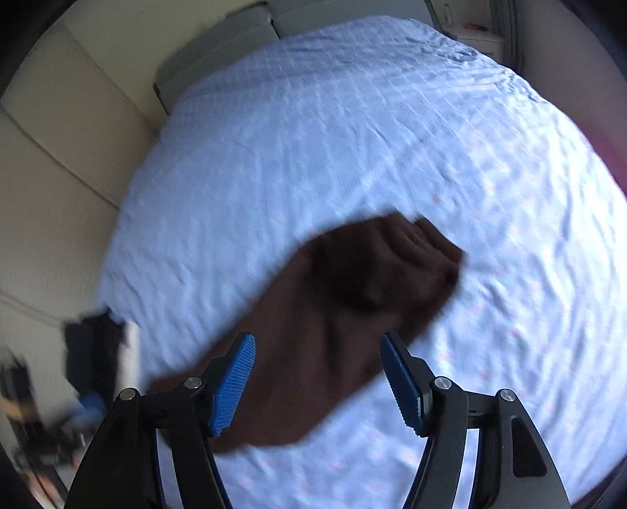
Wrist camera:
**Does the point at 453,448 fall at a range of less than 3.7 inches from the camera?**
Yes.

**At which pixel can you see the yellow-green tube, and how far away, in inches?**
Yellow-green tube not visible.

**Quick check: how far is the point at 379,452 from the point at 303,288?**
10 inches.

